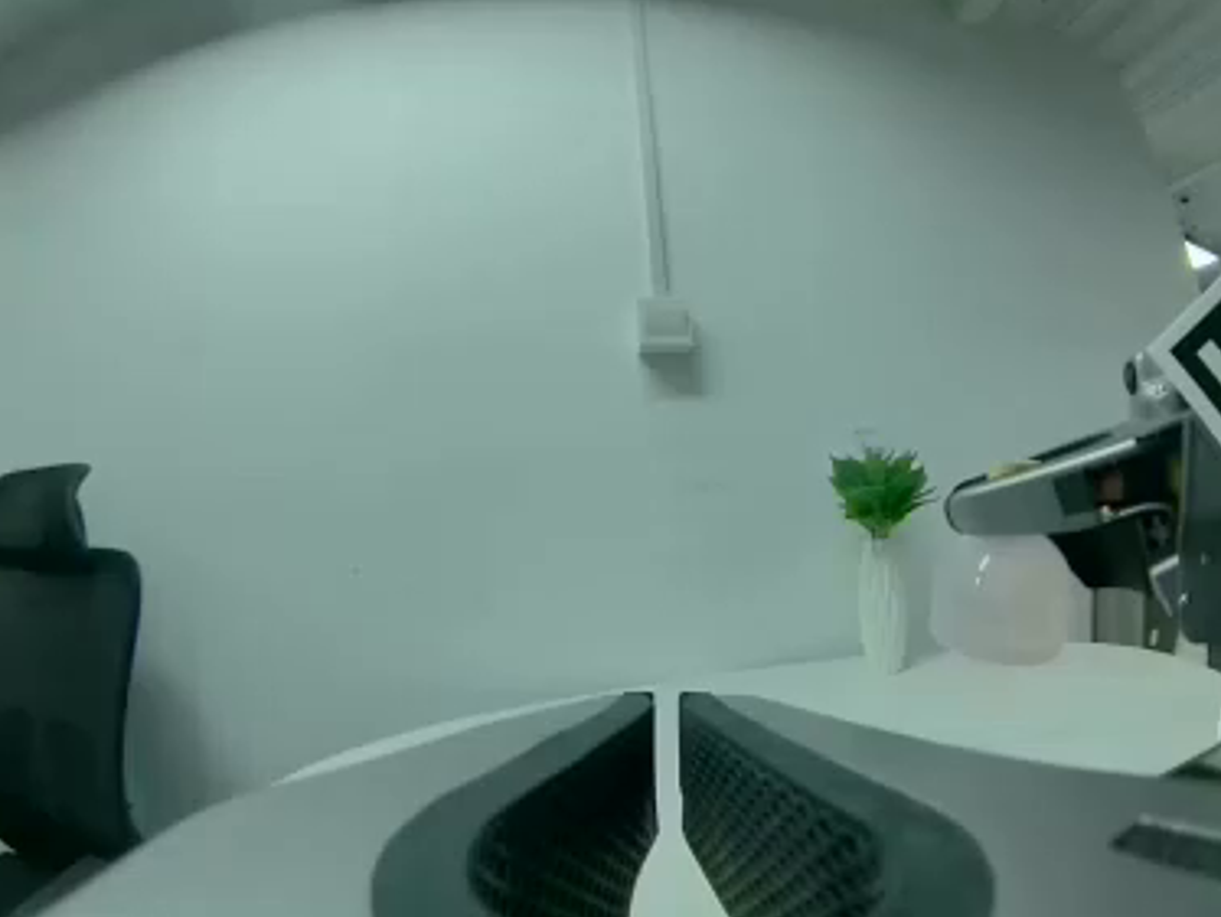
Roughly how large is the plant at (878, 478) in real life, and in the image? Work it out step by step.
Actual size ≈ 12.2 cm
Edges: (868, 449), (896, 526)
Apparent size = sqrt((896 - 868)^2 + (526 - 449)^2) = 82 px
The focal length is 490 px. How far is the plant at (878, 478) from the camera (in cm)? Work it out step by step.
Distance from the camera = focal length * actual size / apparent size = 490 * 12.2 / 82 = 72.9 cm
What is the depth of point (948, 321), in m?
0.910
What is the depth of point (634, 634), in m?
0.769
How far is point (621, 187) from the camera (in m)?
0.834
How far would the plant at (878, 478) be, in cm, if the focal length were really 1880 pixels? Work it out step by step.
Distance from the camera = focal length * actual size / apparent size = 1880 * 12.2 / 82 = 279.7 cm
